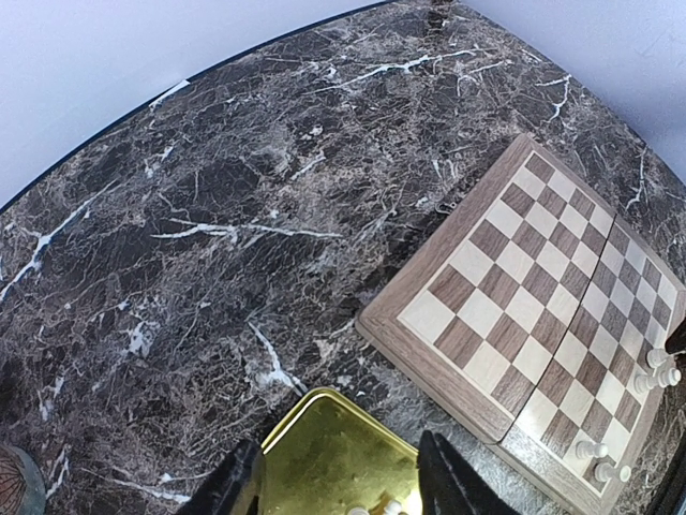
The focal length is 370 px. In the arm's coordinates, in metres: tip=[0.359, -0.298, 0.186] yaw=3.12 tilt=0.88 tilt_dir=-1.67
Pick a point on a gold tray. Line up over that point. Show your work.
Gold tray: at (334, 461)
Going straight down, the gripper lands at: (320, 439)
Error right in the picture ≈ 0.010 m
Error up in the picture ≈ -0.018 m
Picture right, in the arm's axes = (cos(yaw), sin(yaw)) = (cos(3.12), sin(3.12)) = (-1.000, 0.022)
Picture up, in the arm's axes = (-sin(yaw), cos(yaw)) = (-0.022, -1.000)
Move = error right × picture right + error up × picture up = 0.010 × (-1.000, 0.022) + (-0.018) × (-0.022, -1.000) = (-0.010, 0.018) m
Target = tip + move = (0.359, -0.298) + (-0.010, 0.018) = (0.349, -0.280) m
Distance to move = √((-0.010)² + 0.018²) = 0.021 m
Lined up to begin with (within 0.02 m)? 0.021 ≥ 0.02, so no
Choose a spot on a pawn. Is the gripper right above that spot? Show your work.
Pawn: at (586, 450)
Going straight down, the gripper lands at: (320, 439)
Error right in the picture ≈ 0.205 m
Error up in the picture ≈ -0.034 m
Picture right, in the arm's axes = (cos(yaw), sin(yaw)) = (cos(3.12), sin(3.12)) = (-1.000, 0.022)
Picture up, in the arm's axes = (-sin(yaw), cos(yaw)) = (-0.022, -1.000)
Move = error right × picture right + error up × picture up = 0.205 × (-1.000, 0.022) + (-0.034) × (-0.022, -1.000) = (-0.204, 0.039) m
Target = tip + move = (0.359, -0.298) + (-0.204, 0.039) = (0.155, -0.259) m
Distance to move = √((-0.204)² + 0.039²) = 0.208 m
Lined up (within 0.02 m)? 0.208 ≥ 0.02, so no
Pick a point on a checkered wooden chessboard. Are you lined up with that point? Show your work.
Checkered wooden chessboard: at (525, 317)
Going straight down, the gripper lands at: (320, 439)
Error right in the picture ≈ 0.164 m
Error up in the picture ≈ 0.083 m
Picture right, in the arm's axes = (cos(yaw), sin(yaw)) = (cos(3.12), sin(3.12)) = (-1.000, 0.022)
Picture up, in the arm's axes = (-sin(yaw), cos(yaw)) = (-0.022, -1.000)
Move = error right × picture right + error up × picture up = 0.164 × (-1.000, 0.022) + 0.083 × (-0.022, -1.000) = (-0.166, -0.079) m
Target = tip + move = (0.359, -0.298) + (-0.166, -0.079) = (0.193, -0.377) m
Distance to move = √((-0.166)² + (-0.079)²) = 0.184 m
Lined up (within 0.02 m)? 0.184 ≥ 0.02, so no
